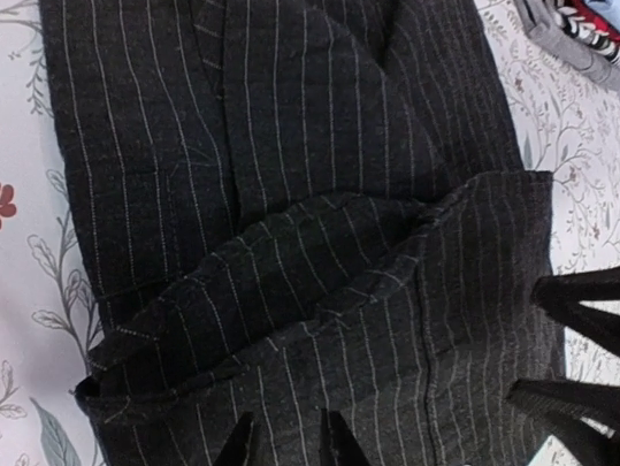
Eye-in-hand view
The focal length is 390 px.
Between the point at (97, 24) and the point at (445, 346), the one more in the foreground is the point at (97, 24).
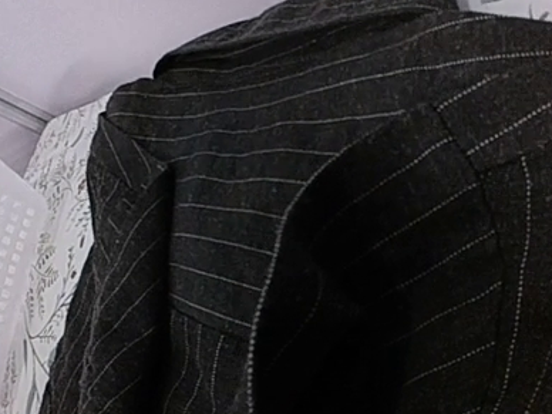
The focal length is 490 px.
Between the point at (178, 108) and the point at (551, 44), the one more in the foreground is the point at (551, 44).
